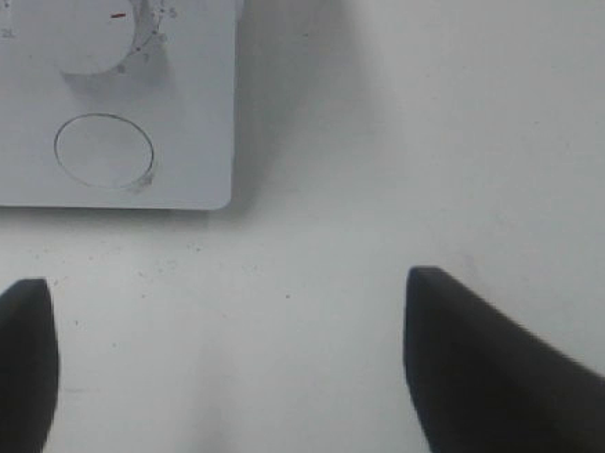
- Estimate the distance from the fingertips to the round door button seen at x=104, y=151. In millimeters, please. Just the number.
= 138
